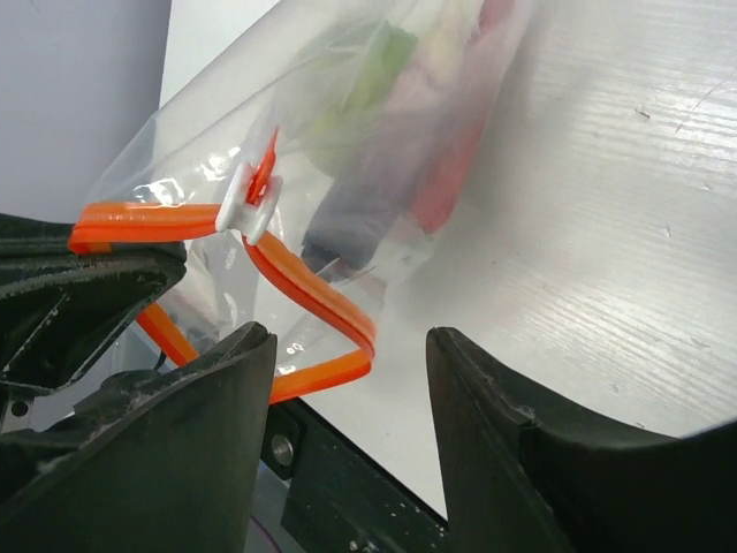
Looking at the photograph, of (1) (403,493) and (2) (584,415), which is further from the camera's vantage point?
(1) (403,493)

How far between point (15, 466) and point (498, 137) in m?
0.315

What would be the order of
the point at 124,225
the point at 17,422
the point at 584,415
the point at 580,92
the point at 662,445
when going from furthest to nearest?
the point at 580,92 → the point at 17,422 → the point at 124,225 → the point at 584,415 → the point at 662,445

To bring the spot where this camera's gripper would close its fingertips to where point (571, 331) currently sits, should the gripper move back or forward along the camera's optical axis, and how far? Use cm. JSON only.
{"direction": "forward", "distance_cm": 15.2}

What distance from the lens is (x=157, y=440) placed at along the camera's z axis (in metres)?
0.066

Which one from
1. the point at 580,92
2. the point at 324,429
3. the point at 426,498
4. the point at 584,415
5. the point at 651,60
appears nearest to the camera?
the point at 584,415

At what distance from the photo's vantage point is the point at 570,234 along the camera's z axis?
0.968ft

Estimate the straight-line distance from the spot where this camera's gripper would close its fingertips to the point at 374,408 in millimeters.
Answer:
274

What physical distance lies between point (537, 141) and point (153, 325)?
238 mm

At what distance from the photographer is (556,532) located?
6.2cm

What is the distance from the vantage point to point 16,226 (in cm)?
15.9

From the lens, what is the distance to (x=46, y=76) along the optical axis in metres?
0.515

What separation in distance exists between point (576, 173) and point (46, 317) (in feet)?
0.892

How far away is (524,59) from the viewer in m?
0.302

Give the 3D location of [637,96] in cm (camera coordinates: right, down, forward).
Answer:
(14.4, -9.6, 26.6)

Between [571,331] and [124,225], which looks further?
[571,331]

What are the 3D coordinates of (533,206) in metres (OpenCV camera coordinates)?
(0.102, -0.043, 0.307)

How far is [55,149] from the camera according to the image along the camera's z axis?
1.802 ft

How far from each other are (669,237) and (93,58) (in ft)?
1.926

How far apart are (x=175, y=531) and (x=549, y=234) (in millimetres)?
276

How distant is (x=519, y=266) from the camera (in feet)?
1.040

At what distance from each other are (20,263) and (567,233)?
0.270m

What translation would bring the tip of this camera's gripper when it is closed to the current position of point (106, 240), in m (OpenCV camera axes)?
(-0.075, -0.029, 0.001)

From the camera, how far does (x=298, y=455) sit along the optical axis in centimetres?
47.2

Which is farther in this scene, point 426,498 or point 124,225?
point 426,498

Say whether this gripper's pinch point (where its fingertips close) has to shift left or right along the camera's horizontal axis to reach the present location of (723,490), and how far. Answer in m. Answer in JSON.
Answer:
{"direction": "right", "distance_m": 0.032}

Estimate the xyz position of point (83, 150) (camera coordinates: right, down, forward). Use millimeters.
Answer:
(-336, -149, 573)
